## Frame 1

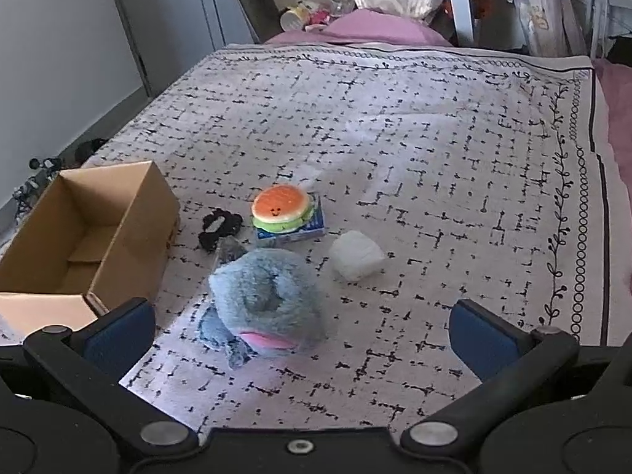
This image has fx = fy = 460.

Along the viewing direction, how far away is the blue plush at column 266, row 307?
35.8 cm
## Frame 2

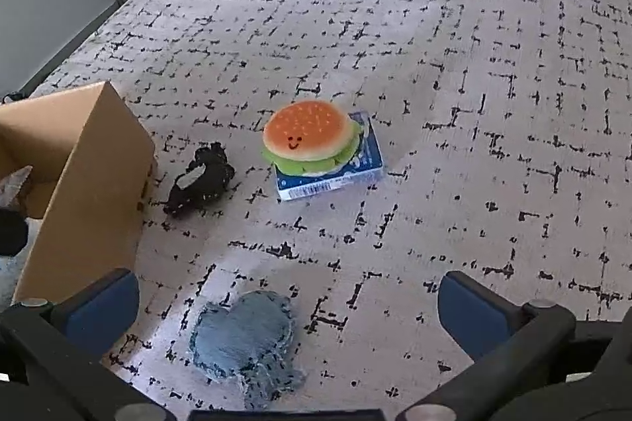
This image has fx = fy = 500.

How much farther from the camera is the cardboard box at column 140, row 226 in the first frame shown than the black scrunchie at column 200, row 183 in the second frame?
10.1 cm
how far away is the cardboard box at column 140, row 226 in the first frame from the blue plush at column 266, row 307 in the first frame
18.2 cm
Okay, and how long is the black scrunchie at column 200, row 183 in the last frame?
6.5 cm
